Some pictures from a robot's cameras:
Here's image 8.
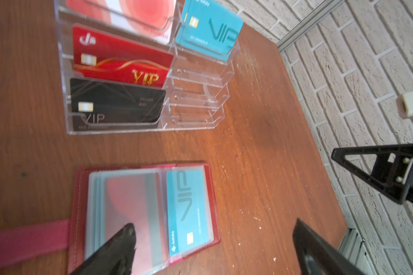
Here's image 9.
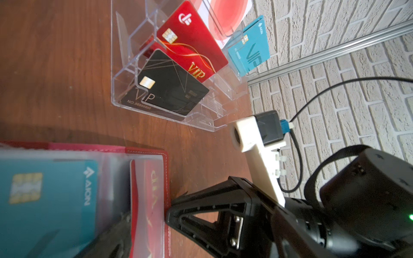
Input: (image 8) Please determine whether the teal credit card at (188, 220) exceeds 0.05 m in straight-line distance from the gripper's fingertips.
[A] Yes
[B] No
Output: [A] Yes
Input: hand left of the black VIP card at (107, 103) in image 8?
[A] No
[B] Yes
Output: [A] No
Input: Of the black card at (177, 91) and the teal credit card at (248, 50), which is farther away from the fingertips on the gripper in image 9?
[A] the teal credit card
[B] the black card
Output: [A] the teal credit card
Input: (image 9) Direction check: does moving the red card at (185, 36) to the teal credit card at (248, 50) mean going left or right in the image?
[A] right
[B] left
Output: [A] right
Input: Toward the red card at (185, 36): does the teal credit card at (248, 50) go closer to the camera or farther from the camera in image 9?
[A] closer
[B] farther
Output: [A] closer
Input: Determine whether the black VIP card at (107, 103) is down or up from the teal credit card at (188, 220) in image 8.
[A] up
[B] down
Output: [A] up
